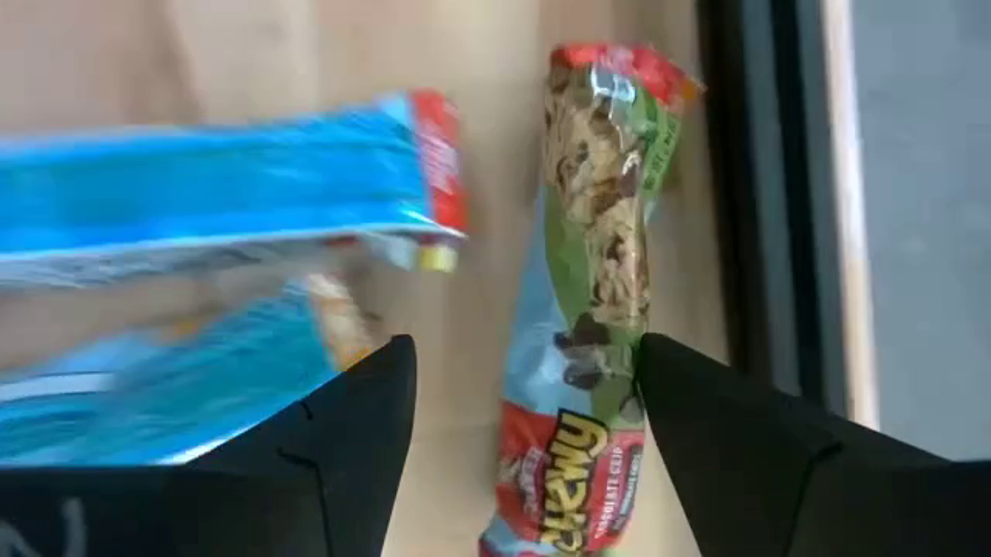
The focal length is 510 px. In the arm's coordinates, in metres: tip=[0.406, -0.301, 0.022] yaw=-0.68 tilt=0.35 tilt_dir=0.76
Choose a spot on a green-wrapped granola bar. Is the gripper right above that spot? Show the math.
Green-wrapped granola bar: pixel (596, 279)
Going straight down, the gripper lands at: (538, 358)
Offset right in the image ≈ 0.011 m
Offset up in the image ≈ 0.018 m
Image right, in the arm's axes = (cos(yaw), sin(yaw)) = (cos(-0.68), sin(-0.68)) = (0.778, -0.629)
Image up, in the arm's axes = (-sin(yaw), cos(yaw)) = (0.629, 0.778)
Move = offset right · image right + offset up · image up = 0.011 · (0.778, -0.629) + 0.018 · (0.629, 0.778) = (0.020, 0.007) m
Goal = tip + move = (0.406, -0.301) + (0.020, 0.007) = (0.426, -0.294) m
Length of the move = √(0.020² + 0.007²) = 0.021 m
Lined up (within 0.02 m)? 0.021 ≥ 0.02, so no
